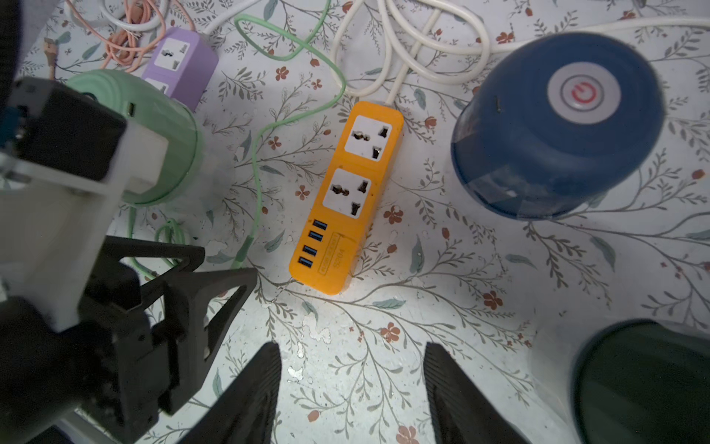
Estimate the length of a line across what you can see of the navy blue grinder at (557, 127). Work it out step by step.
Real span ≈ 8.1 cm
Endpoints: (503, 59), (608, 191)
Span in the image = sqrt((608 - 503)^2 + (191 - 59)^2) = 169 px
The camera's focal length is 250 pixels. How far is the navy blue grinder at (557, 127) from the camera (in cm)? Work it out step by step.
Distance from the camera = focal length * real span / span in the image = 250 * 8.1 / 169 = 12.0 cm
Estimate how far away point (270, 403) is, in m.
0.086
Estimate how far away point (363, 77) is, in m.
0.266
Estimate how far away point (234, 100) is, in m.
0.286
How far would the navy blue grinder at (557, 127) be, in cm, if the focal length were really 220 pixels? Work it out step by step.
Distance from the camera = focal length * real span / span in the image = 220 * 8.1 / 169 = 10.5 cm
